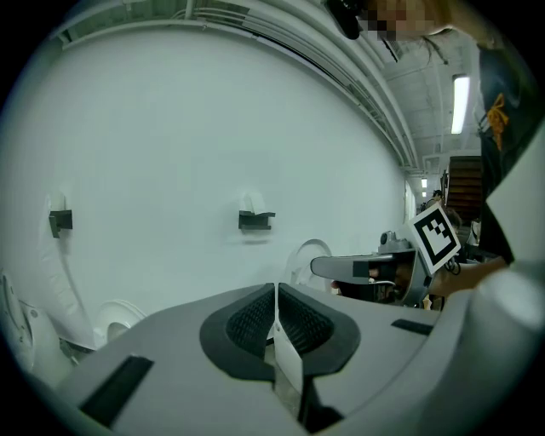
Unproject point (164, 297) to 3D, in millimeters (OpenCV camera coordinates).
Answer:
(-596, 427, 503)

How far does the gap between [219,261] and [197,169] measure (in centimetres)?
49.4

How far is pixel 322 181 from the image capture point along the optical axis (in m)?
0.983

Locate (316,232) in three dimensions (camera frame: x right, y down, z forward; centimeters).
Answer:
(32.7, 11.2, 98.9)

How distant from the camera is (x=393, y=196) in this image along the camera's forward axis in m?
2.221

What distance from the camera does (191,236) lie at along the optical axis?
56.9 cm

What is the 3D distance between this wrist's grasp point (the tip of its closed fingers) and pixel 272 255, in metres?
0.719

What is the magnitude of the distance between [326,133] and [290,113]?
397 millimetres

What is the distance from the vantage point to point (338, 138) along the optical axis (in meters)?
1.069

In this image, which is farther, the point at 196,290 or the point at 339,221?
the point at 339,221

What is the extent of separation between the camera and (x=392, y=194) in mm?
2139

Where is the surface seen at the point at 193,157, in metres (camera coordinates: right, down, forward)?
(-0.400, -0.305, 0.537)

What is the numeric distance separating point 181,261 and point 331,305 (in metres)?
0.719

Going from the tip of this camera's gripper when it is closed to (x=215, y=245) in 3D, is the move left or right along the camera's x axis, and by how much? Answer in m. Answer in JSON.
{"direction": "left", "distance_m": 0.318}

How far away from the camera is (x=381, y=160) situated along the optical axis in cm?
173.8

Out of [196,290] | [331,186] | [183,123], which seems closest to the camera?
[183,123]

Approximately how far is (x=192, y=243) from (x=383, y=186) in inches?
105.23

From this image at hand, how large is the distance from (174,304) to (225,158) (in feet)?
2.794

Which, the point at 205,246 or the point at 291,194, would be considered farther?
the point at 291,194

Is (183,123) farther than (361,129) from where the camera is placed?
No

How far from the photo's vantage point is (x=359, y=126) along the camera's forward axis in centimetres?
131.3

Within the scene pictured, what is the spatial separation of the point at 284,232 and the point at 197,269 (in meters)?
0.559

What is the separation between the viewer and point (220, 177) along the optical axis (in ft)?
2.021

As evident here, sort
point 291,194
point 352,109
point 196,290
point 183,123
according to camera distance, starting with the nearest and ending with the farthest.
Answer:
point 183,123, point 196,290, point 291,194, point 352,109

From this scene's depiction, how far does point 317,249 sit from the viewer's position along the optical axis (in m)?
0.766

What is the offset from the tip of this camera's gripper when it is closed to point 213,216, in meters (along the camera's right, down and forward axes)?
(-0.321, -0.064, 0.506)

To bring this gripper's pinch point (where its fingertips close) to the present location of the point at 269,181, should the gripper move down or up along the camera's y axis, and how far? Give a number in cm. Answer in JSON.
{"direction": "up", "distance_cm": 27.6}
